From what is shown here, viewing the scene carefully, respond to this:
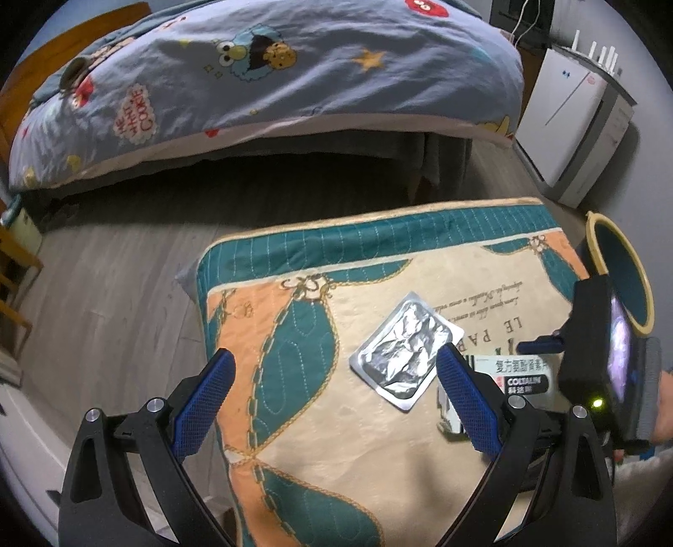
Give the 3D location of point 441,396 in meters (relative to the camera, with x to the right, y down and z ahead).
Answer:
(0.092, 0.105, 0.199)

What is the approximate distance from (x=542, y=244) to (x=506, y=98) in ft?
0.79

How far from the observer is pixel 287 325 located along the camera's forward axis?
0.754 feet

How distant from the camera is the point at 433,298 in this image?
248 millimetres

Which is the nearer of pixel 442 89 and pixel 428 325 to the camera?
pixel 428 325

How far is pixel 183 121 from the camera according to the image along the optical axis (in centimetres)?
39.5

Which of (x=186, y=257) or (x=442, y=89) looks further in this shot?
(x=186, y=257)

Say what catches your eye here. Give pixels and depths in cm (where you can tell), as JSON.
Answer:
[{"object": "cartoon duvet", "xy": [261, 84], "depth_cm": 35.1}, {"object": "round bin", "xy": [623, 274]}, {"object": "white appliance", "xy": [576, 122]}, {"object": "crumpled silver foil blister pack", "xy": [407, 350], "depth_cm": 21.3}]

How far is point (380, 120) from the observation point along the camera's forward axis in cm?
36.4

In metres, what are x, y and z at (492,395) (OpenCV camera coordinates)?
(0.053, 0.040, 0.070)

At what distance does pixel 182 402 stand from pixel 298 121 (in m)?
0.44

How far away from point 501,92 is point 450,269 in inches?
12.33

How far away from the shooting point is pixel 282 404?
0.19m

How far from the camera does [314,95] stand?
0.35 meters

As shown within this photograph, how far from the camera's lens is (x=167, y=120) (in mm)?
389

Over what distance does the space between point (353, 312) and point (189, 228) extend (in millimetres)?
544

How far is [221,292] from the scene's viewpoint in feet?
0.79

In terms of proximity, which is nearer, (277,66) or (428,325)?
(428,325)
